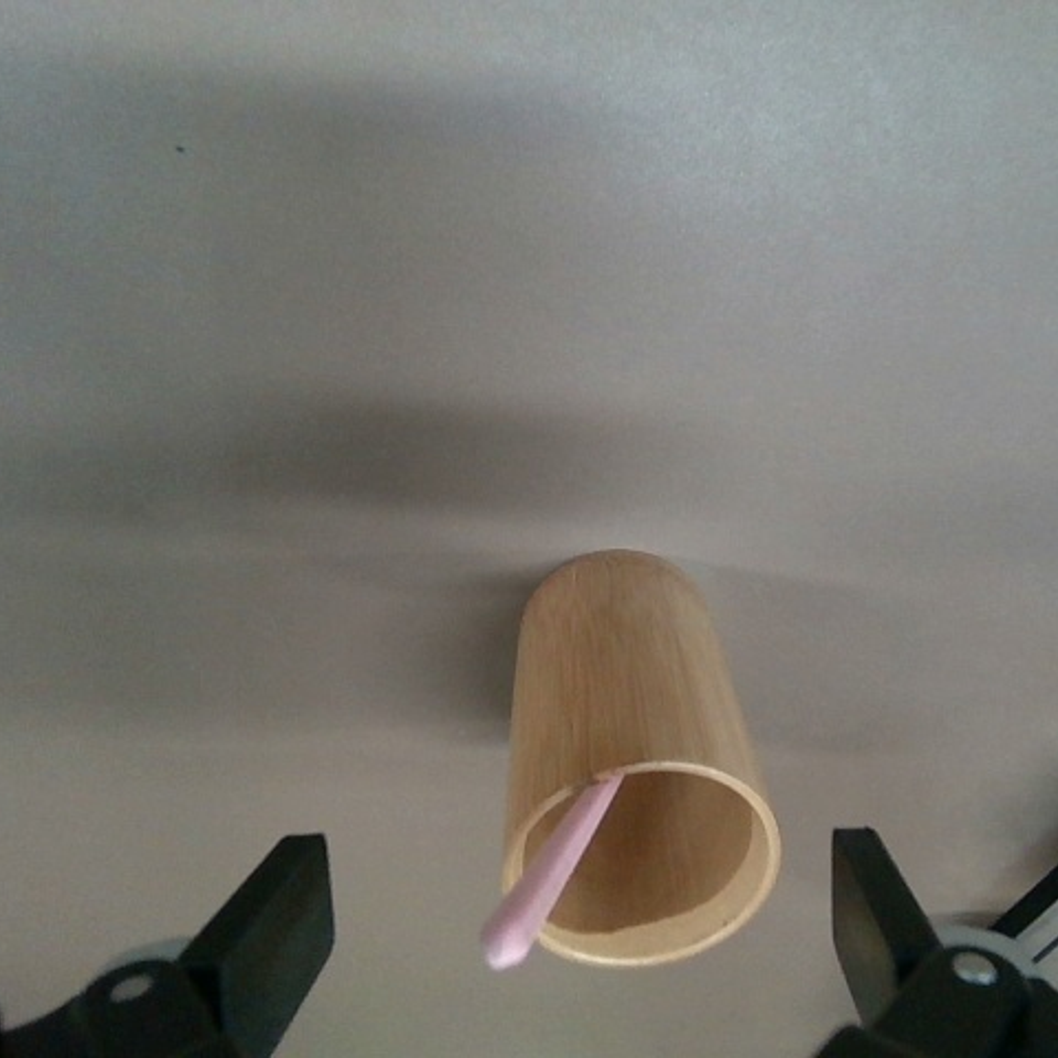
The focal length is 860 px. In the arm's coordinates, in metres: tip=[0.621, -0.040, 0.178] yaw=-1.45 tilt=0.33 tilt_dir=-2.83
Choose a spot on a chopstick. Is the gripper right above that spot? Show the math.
Chopstick: pixel (554, 873)
Spot straight below the gripper: (575, 492)
Offset right in the image ≈ -0.006 m
Offset up in the image ≈ -0.008 m
Image right, in the arm's axes = (cos(yaw), sin(yaw)) = (cos(-1.45), sin(-1.45)) = (0.121, -0.993)
Image up, in the arm's axes = (-sin(yaw), cos(yaw)) = (0.993, 0.121)
Move = offset right * image right + offset up * image up = -0.006 * (0.121, -0.993) + (-0.008) * (0.993, 0.121) = (-0.009, 0.005) m
Goal = tip + move = (0.621, -0.040) + (-0.009, 0.005) = (0.612, -0.035) m
Length of the move = sqrt((-0.009)^2 + 0.005^2) = 0.010 m
Lined up (within 0.02 m)? 0.010 < 0.02, so yes
